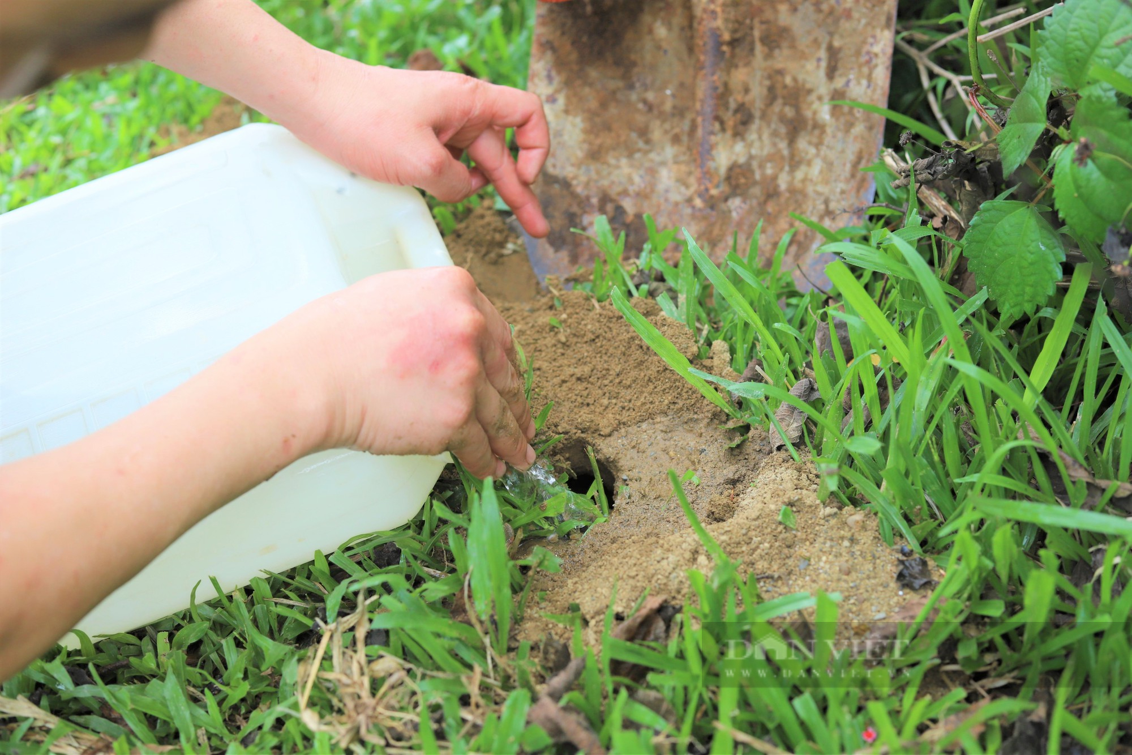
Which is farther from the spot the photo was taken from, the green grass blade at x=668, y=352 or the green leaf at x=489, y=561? Looks like the green grass blade.
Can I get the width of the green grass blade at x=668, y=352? My estimate is 1.0 centimeters.
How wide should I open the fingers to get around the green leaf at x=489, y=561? I'd estimate 1.8 centimeters.
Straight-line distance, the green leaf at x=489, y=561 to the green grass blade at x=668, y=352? Somewhere around 16.7 centimeters.
